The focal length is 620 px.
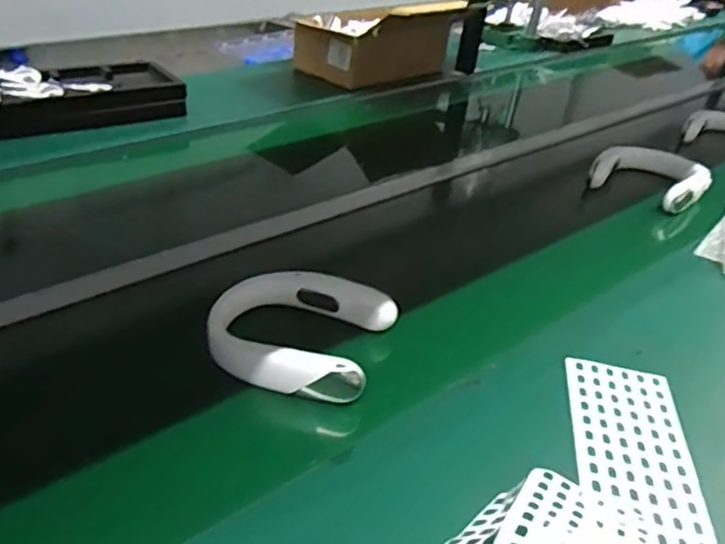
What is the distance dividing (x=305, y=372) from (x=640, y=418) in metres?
0.364

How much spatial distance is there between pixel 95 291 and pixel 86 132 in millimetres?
558

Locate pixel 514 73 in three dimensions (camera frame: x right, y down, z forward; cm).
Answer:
(48.9, -64.3, 220.0)

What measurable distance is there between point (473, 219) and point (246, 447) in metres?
1.611

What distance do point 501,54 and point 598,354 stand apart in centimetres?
156.5

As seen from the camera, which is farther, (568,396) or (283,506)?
(568,396)

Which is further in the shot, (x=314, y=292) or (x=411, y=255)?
(x=411, y=255)

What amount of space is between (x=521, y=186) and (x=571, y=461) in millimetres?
1601

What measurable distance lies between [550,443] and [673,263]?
486 millimetres

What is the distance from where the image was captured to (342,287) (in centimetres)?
82.0

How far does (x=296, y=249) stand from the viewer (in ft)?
5.352

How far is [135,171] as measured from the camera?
51.35 inches

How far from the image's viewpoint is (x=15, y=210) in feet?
3.749

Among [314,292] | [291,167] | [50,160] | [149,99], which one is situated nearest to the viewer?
[314,292]

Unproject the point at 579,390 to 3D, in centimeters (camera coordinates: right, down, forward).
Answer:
(24.1, 13.5, 72.0)

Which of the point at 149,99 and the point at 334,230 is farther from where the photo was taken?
the point at 334,230

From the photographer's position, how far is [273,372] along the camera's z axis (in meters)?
0.655

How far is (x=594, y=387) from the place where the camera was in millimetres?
728

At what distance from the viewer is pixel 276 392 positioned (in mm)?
665

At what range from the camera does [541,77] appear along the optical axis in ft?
7.297

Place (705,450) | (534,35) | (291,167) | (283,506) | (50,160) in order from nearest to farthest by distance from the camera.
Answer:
(283,506) < (705,450) < (50,160) < (291,167) < (534,35)

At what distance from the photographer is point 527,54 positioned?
7.072 feet

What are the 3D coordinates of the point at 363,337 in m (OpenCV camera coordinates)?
(-0.001, 0.083, 0.786)
